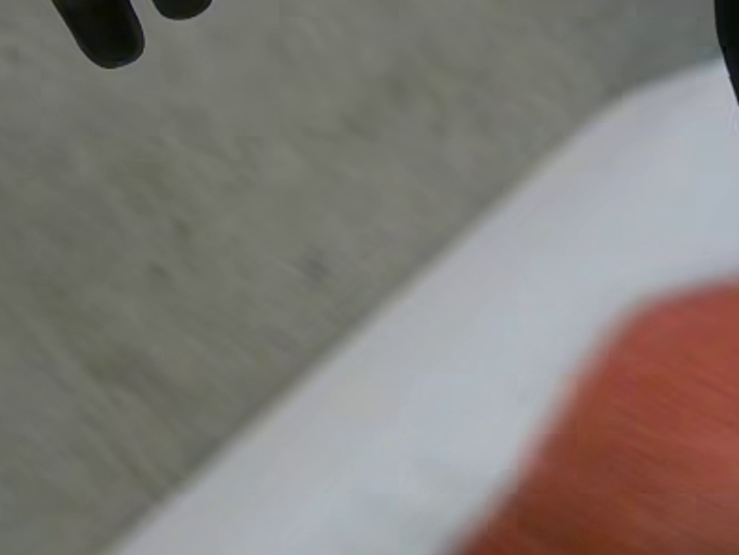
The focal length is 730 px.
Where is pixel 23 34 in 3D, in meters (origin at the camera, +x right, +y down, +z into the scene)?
(-0.272, -0.192, 0.572)

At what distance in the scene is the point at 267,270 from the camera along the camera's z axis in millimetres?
653

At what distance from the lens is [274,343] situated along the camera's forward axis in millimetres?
651

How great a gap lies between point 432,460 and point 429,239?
37.4cm

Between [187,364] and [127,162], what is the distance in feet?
0.567

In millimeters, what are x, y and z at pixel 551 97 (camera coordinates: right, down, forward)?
(210, -207, 821)

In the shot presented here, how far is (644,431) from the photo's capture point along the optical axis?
0.296 m

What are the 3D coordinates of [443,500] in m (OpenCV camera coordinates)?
(0.035, 0.103, 0.346)

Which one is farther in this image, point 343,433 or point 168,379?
point 168,379

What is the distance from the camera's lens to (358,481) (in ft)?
1.367

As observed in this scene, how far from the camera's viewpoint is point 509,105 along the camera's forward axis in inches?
31.13

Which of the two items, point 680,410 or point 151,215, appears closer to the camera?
point 680,410

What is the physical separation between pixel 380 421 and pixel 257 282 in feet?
0.736

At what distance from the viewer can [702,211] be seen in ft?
1.432

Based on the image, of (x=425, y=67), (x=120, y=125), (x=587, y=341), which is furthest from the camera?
(x=425, y=67)

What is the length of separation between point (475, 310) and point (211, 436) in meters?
0.250

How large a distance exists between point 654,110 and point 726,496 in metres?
0.545

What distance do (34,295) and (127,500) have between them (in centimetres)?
17.5

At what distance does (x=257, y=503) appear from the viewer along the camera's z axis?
0.479 metres

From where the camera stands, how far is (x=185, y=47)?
2.067ft

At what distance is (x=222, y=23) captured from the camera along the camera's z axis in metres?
0.647

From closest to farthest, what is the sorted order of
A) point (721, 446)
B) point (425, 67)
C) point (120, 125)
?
point (721, 446) < point (120, 125) < point (425, 67)

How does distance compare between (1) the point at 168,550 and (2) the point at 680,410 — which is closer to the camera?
(2) the point at 680,410
